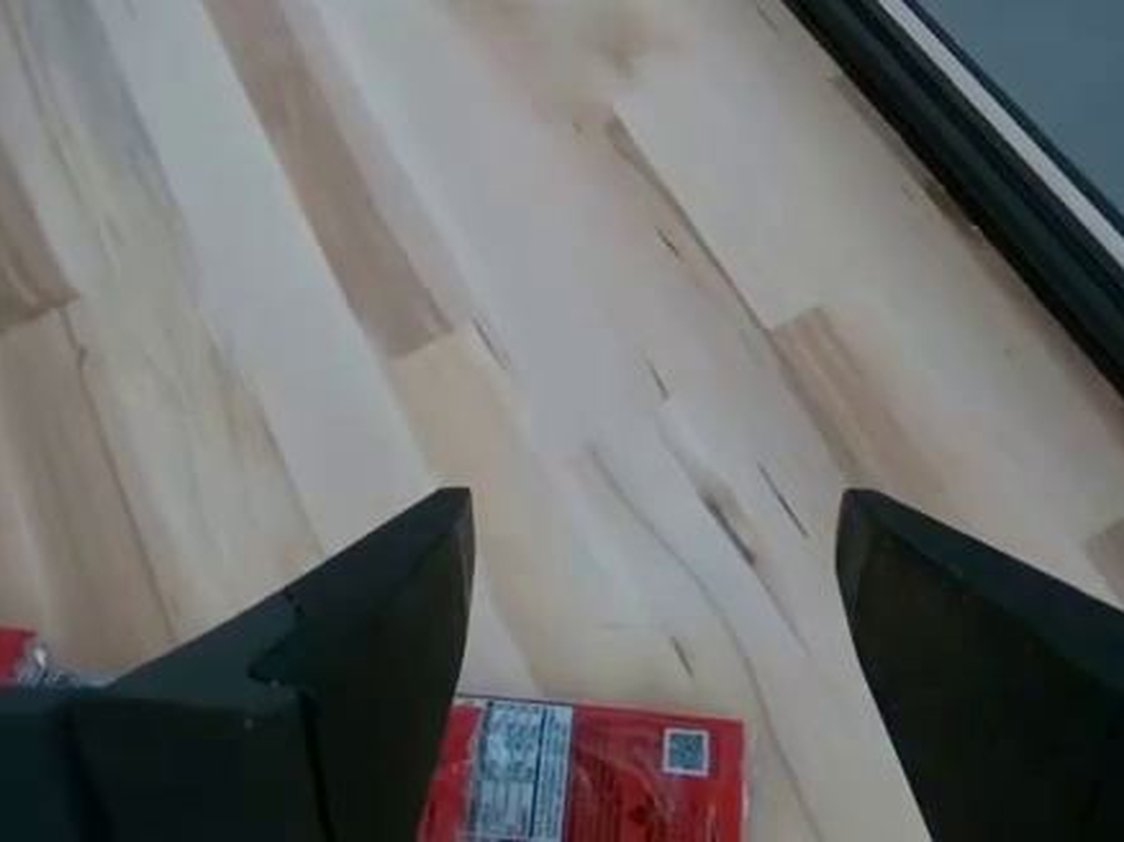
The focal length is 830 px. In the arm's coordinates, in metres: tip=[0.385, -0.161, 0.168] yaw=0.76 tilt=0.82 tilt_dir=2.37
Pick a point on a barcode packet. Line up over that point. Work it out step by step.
Barcode packet: pixel (558, 773)
Spot straight below the gripper: (632, 682)
Offset right in the picture ≈ -0.023 m
Offset up in the picture ≈ -0.027 m
Picture right, in the arm's axes = (cos(yaw), sin(yaw)) = (cos(0.76), sin(0.76)) = (0.725, 0.689)
Picture up, in the arm's axes = (-sin(yaw), cos(yaw)) = (-0.689, 0.725)
Move = offset right · picture right + offset up · picture up = -0.023 · (0.725, 0.689) + (-0.027) · (-0.689, 0.725) = (0.002, -0.035) m
New position = tip + move = (0.385, -0.161) + (0.002, -0.035) = (0.387, -0.196) m
Length of the move = √(0.002² + (-0.035)²) = 0.035 m
Lined up before the move (within 0.02 m)? 0.035 ≥ 0.02, so no
